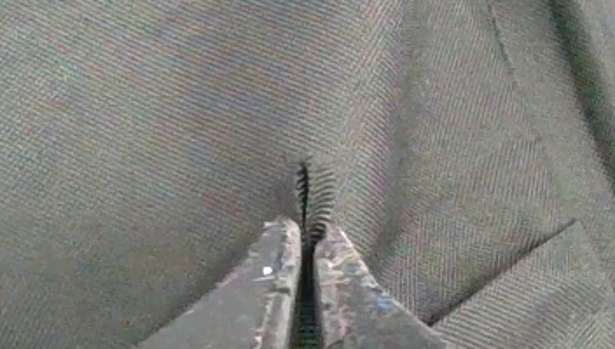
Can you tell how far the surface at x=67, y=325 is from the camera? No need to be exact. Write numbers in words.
sixteen centimetres
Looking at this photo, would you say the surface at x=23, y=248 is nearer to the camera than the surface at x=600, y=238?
yes
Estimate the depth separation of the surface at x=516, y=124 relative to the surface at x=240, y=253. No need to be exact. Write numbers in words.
three centimetres
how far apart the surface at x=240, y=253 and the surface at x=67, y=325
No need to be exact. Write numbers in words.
four centimetres
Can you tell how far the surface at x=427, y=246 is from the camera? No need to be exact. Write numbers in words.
eighteen centimetres
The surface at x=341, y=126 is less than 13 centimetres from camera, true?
no
